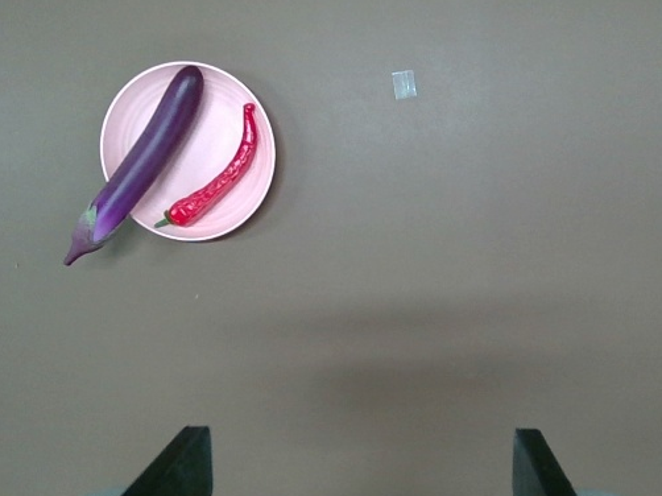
**Question:** real length of the purple eggplant seen at column 172, row 120?
a) 0.16 m b) 0.24 m
**Answer:** b) 0.24 m

